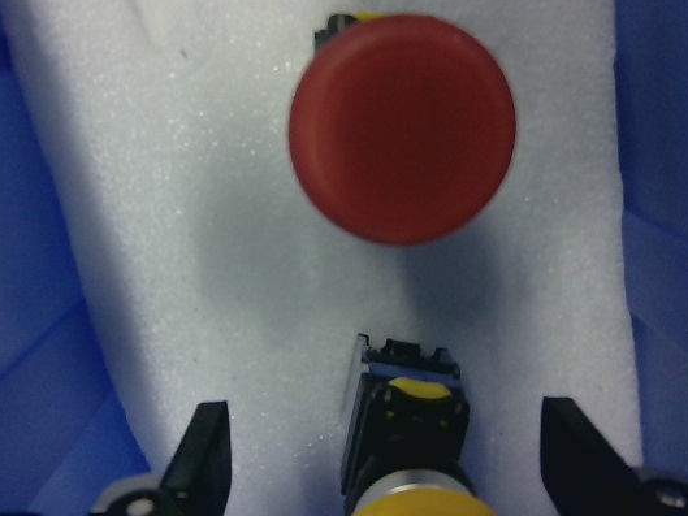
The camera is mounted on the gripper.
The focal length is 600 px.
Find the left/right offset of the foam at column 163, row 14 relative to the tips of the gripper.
Left 59 mm

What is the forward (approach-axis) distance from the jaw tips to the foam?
15 mm

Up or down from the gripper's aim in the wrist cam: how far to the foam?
Up 109 mm

